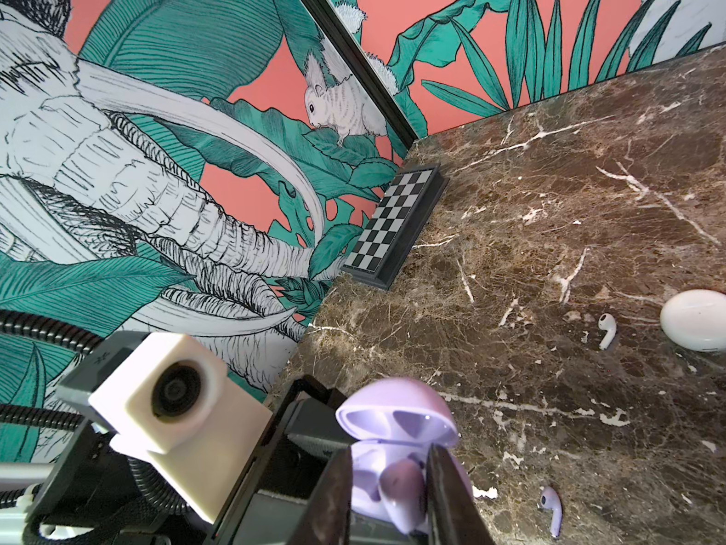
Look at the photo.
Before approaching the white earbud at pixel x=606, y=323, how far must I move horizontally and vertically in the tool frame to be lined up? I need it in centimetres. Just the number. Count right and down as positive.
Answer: 21.6, 7.7
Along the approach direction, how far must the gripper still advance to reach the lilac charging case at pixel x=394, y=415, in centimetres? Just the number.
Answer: 1.5
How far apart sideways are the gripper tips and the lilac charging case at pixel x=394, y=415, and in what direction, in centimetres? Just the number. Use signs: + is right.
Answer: 0.4
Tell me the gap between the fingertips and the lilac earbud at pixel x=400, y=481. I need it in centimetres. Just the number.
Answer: 0.8
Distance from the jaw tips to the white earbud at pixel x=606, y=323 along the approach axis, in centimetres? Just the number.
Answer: 18.9
